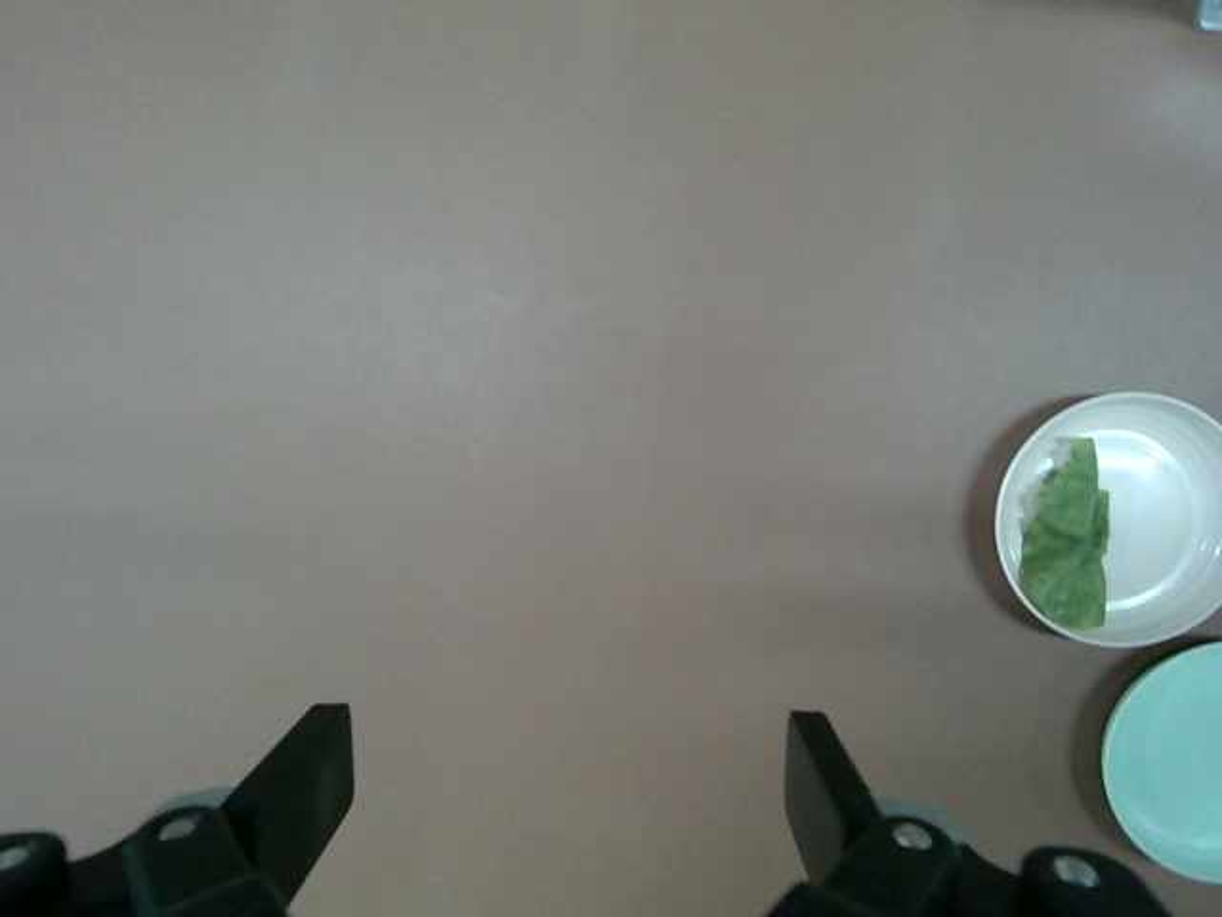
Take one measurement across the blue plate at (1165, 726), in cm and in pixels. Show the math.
Actual span ≈ 16.1 cm
Edge pixels: (1161, 663), (1161, 864)
Apparent span = 864 − 663 = 201 px
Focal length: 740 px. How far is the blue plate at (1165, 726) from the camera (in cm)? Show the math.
Distance = focal length × actual span / apparent span = 740 × 16.1 / 201 = 59.3 cm
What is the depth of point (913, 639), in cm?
60.2
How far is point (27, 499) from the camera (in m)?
0.631
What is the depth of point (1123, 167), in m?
0.564
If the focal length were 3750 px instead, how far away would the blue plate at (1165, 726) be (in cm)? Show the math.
Distance = focal length × actual span / apparent span = 3750 × 16.1 / 201 = 300.4 cm
